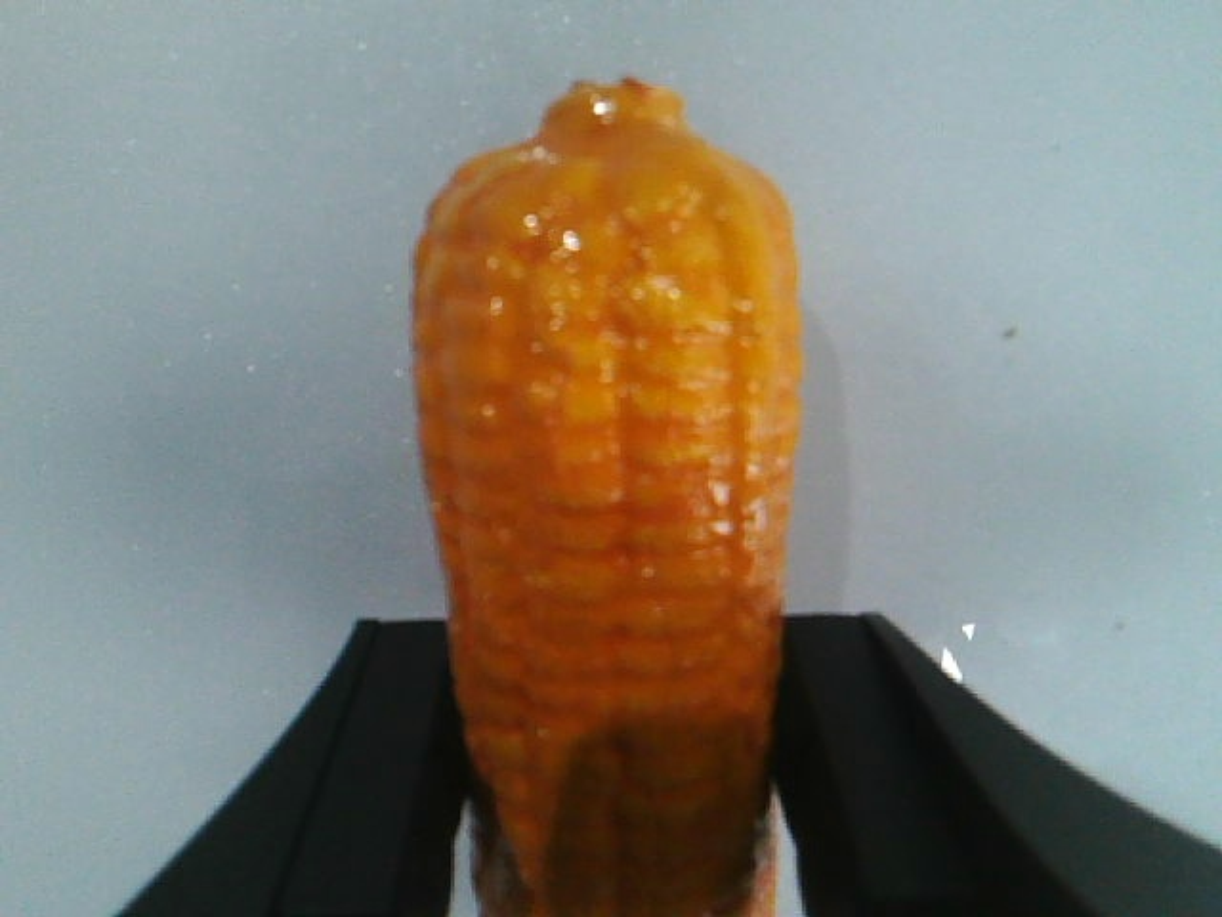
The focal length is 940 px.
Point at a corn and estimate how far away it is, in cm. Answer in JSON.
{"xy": [604, 300], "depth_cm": 8.5}
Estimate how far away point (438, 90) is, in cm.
13.3
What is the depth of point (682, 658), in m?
0.090
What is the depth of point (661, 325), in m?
0.085
